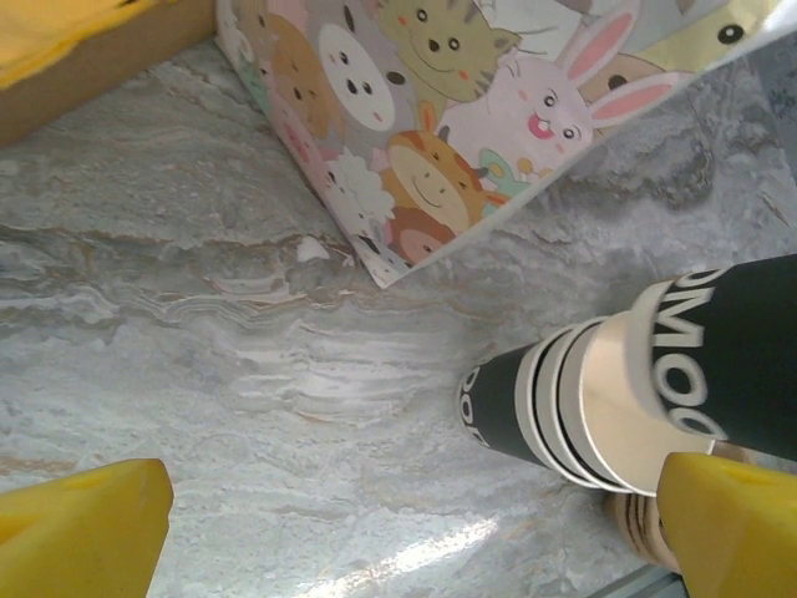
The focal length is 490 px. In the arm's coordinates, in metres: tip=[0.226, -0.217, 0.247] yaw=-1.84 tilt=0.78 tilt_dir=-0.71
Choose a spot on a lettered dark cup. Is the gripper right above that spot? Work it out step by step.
Lettered dark cup: pixel (735, 363)
Spot straight below the gripper: (265, 441)
Error right in the picture ~ 0.117 m
Error up in the picture ~ 0.029 m
Picture right, in the arm's axes = (cos(yaw), sin(yaw)) = (cos(-1.84), sin(-1.84)) = (-0.266, -0.964)
Picture up, in the arm's axes = (-sin(yaw), cos(yaw)) = (0.964, -0.266)
Move = error right * picture right + error up * picture up = 0.117 * (-0.266, -0.964) + 0.029 * (0.964, -0.266) = (-0.003, -0.121) m
Goal = tip + move = (0.226, -0.217) + (-0.003, -0.121) = (0.223, -0.338) m
Length of the move = sqrt((-0.003)**2 + (-0.121)**2) = 0.121 m
Lined up (within 0.02 m)? 0.121 >= 0.02, so no
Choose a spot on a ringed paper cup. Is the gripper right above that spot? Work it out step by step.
Ringed paper cup: pixel (539, 398)
Spot straight below the gripper: (265, 441)
Error right in the picture ~ 0.119 m
Error up in the picture ~ 0.023 m
Picture right, in the arm's axes = (cos(yaw), sin(yaw)) = (cos(-1.84), sin(-1.84)) = (-0.266, -0.964)
Picture up, in the arm's axes = (-sin(yaw), cos(yaw)) = (0.964, -0.266)
Move = error right * picture right + error up * picture up = 0.119 * (-0.266, -0.964) + 0.023 * (0.964, -0.266) = (-0.009, -0.121) m
Goal = tip + move = (0.226, -0.217) + (-0.009, -0.121) = (0.217, -0.338) m
Length of the move = sqrt((-0.009)**2 + (-0.121)**2) = 0.121 m
Lined up (within 0.02 m)? 0.121 >= 0.02, so no
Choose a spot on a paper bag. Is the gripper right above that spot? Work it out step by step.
Paper bag: pixel (475, 111)
Spot straight below the gripper: (265, 441)
Error right in the picture ~ 0.047 m
Error up in the picture ~ 0.124 m
Picture right, in the arm's axes = (cos(yaw), sin(yaw)) = (cos(-1.84), sin(-1.84)) = (-0.266, -0.964)
Picture up, in the arm's axes = (-sin(yaw), cos(yaw)) = (0.964, -0.266)
Move = error right * picture right + error up * picture up = 0.047 * (-0.266, -0.964) + 0.124 * (0.964, -0.266) = (0.107, -0.078) m
Goal = tip + move = (0.226, -0.217) + (0.107, -0.078) = (0.333, -0.295) m
Length of the move = sqrt(0.107**2 + (-0.078)**2) = 0.132 m
Lined up (within 0.02 m)? 0.132 >= 0.02, so no
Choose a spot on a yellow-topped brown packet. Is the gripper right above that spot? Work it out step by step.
Yellow-topped brown packet: pixel (89, 56)
Spot straight below the gripper: (265, 441)
Error right in the picture ~ -0.113 m
Error up in the picture ~ 0.204 m
Picture right, in the arm's axes = (cos(yaw), sin(yaw)) = (cos(-1.84), sin(-1.84)) = (-0.266, -0.964)
Picture up, in the arm's axes = (-sin(yaw), cos(yaw)) = (0.964, -0.266)
Move = error right * picture right + error up * picture up = -0.113 * (-0.266, -0.964) + 0.204 * (0.964, -0.266) = (0.227, 0.055) m
Goal = tip + move = (0.226, -0.217) + (0.227, 0.055) = (0.453, -0.162) m
Length of the move = sqrt(0.227**2 + 0.055**2) = 0.234 m
Lined up (within 0.02 m)? 0.234 >= 0.02, so no
